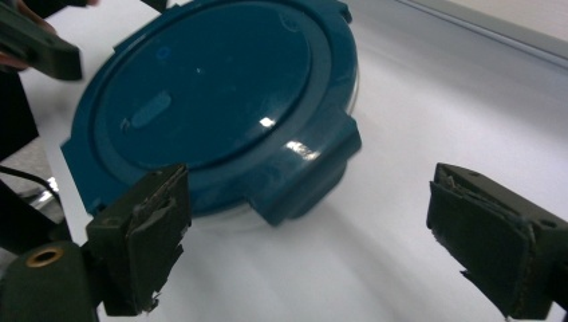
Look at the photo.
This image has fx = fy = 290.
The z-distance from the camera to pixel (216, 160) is 11cm.
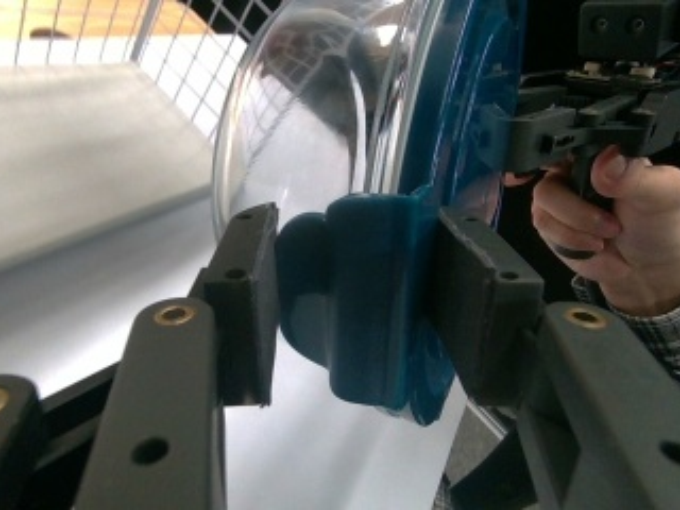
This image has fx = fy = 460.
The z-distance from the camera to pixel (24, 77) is 34cm.
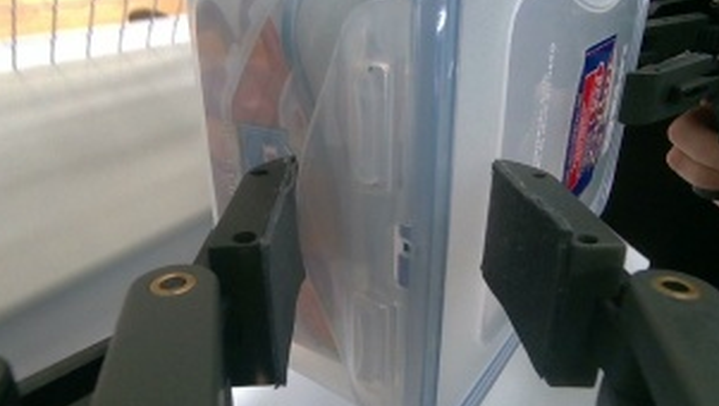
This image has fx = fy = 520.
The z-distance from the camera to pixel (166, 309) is 7cm.
